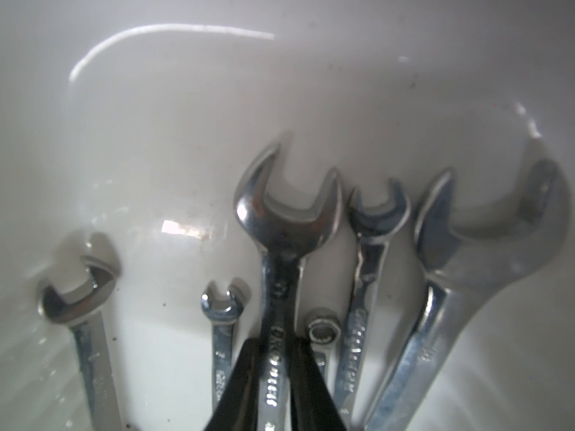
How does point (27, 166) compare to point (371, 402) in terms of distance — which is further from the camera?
point (371, 402)

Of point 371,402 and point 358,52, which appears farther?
point 371,402

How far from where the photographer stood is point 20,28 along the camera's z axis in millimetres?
48

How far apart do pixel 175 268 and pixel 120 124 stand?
0.137 ft

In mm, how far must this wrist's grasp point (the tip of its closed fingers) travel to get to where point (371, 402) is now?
46

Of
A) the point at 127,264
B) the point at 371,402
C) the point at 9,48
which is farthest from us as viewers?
the point at 371,402

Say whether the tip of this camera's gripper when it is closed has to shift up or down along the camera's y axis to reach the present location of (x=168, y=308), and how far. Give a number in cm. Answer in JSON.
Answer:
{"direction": "up", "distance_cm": 1.9}

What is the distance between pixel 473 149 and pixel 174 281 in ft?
0.296

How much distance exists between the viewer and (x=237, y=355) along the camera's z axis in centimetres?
9.0

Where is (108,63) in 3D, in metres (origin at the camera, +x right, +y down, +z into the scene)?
(-0.041, -0.032, 0.052)

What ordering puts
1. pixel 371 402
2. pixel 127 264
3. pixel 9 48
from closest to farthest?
pixel 9 48
pixel 127 264
pixel 371 402

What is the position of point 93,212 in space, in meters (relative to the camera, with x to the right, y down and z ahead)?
(-0.057, -0.001, 0.066)

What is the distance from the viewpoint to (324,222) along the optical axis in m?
0.065

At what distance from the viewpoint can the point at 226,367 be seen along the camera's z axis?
9.2 centimetres

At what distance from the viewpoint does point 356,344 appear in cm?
8.4

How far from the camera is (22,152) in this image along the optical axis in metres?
0.058

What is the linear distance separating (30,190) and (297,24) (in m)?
0.080

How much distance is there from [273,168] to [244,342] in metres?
0.063

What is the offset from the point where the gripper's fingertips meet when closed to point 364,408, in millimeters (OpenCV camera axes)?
(38, 25, 8)

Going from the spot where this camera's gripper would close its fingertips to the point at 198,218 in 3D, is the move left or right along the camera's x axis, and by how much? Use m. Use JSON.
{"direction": "left", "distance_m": 0.018}

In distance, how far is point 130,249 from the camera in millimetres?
73

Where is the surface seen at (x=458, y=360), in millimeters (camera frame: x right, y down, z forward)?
(59, 47, 89)

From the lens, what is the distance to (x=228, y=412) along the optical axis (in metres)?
0.060

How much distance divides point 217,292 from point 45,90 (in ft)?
0.220

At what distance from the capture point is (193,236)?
0.070 meters

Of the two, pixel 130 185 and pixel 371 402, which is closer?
pixel 130 185
